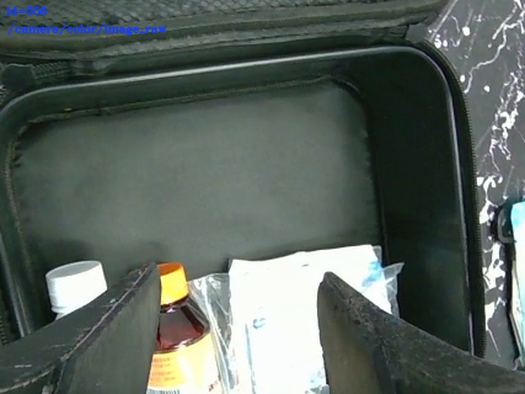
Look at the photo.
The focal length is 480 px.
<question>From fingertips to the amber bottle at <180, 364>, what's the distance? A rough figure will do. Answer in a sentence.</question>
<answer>The gap is 13 centimetres.</answer>
